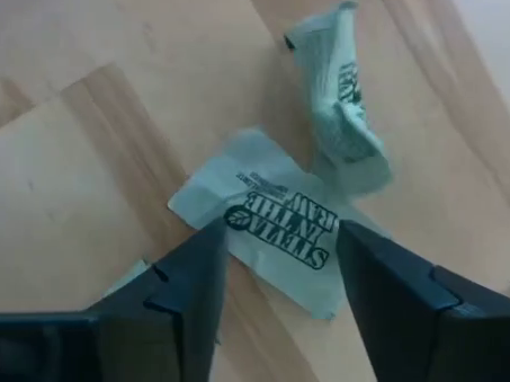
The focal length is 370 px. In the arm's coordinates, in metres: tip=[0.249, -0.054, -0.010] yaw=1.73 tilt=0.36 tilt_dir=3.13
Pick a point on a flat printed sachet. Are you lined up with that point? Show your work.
Flat printed sachet: pixel (271, 222)
Where the gripper would land: (290, 240)
Gap right in the image ≈ -0.006 m
Gap up in the image ≈ 0.006 m
Image right, in the arm's axes = (cos(yaw), sin(yaw)) = (cos(1.73), sin(1.73)) = (-0.159, 0.987)
Image up, in the arm's axes = (-sin(yaw), cos(yaw)) = (-0.987, -0.159)
Move = gap right × image right + gap up × image up = -0.006 × (-0.159, 0.987) + 0.006 × (-0.987, -0.159) = (-0.005, -0.007) m
Target = tip + move = (0.249, -0.054) + (-0.005, -0.007) = (0.244, -0.061) m
Distance to move = √((-0.005)² + (-0.007)²) = 0.009 m
Lined up (within 0.02 m)? 0.009 < 0.02, so yes
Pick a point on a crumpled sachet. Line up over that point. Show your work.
Crumpled sachet: pixel (343, 98)
Where the gripper would land: (290, 240)
Gap right in the image ≈ 0.014 m
Gap up in the image ≈ 0.040 m
Image right, in the arm's axes = (cos(yaw), sin(yaw)) = (cos(1.73), sin(1.73)) = (-0.159, 0.987)
Image up, in the arm's axes = (-sin(yaw), cos(yaw)) = (-0.987, -0.159)
Move = gap right × image right + gap up × image up = 0.014 × (-0.159, 0.987) + 0.040 × (-0.987, -0.159) = (-0.042, 0.007) m
Target = tip + move = (0.249, -0.054) + (-0.042, 0.007) = (0.207, -0.047) m
Distance to move = √((-0.042)² + 0.007²) = 0.043 m
Lined up to begin with (within 0.02 m)? 0.043 ≥ 0.02, so no
